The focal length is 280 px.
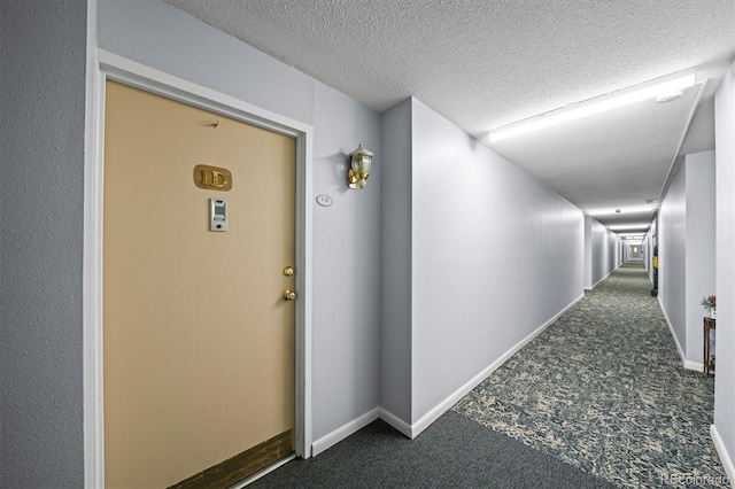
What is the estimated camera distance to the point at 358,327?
6.70 feet

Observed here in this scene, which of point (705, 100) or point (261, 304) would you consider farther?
point (705, 100)

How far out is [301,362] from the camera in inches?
68.6

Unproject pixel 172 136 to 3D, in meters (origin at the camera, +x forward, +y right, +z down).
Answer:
(1.33, -0.93, -0.52)

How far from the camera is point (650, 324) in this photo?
4.59 m

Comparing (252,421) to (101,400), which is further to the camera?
(252,421)

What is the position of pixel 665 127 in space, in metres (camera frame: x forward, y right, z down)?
(2.35, 2.52, -0.99)

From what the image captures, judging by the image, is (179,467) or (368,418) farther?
(368,418)

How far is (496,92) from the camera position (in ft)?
6.32

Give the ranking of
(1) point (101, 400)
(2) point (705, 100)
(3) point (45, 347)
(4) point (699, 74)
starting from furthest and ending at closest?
(2) point (705, 100) → (4) point (699, 74) → (1) point (101, 400) → (3) point (45, 347)

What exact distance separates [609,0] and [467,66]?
0.64 meters

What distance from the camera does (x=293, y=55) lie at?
1.59 metres

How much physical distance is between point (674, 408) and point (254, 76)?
154 inches

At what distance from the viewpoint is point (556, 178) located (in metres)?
4.17

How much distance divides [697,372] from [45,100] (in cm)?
522

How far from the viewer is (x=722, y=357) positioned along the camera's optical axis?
5.73 ft

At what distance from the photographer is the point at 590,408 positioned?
2.27m

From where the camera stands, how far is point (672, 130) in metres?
2.39

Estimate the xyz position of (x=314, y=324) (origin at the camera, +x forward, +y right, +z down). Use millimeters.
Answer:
(1794, -345, 516)

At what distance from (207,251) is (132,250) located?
297mm

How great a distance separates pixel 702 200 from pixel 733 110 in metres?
2.04

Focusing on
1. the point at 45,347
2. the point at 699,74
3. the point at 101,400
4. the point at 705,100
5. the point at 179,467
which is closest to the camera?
the point at 45,347

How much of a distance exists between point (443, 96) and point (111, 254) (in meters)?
2.13
